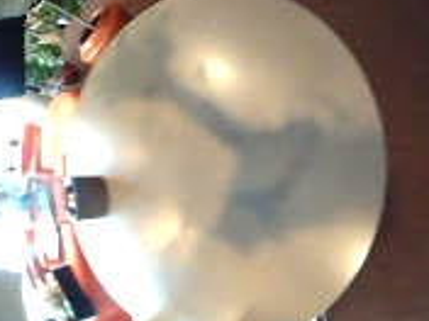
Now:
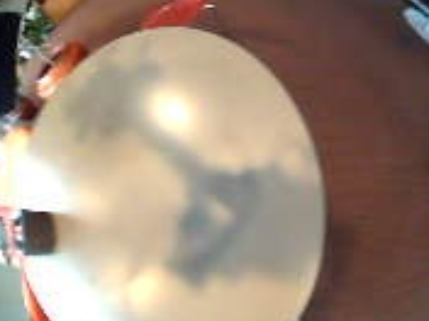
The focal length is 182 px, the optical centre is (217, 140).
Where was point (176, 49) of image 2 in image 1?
[227, 6]
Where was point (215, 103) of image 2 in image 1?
[273, 65]
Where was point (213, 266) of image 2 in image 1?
[259, 231]
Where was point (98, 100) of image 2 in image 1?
[146, 61]
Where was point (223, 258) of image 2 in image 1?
[269, 225]
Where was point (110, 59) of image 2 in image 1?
[156, 19]
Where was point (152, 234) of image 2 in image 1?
[202, 195]
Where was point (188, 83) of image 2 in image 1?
[243, 43]
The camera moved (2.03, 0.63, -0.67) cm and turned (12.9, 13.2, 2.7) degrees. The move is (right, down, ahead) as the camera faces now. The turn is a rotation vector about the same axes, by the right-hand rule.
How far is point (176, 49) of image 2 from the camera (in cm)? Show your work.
Same point in image 1: (227, 6)
Lens distortion: too large to triangulate
Depth by eye ≈ 38.5 cm
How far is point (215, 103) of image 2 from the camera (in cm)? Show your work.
Same point in image 1: (273, 65)
Lens distortion: too large to triangulate
Depth by eye ≈ 30.8 cm
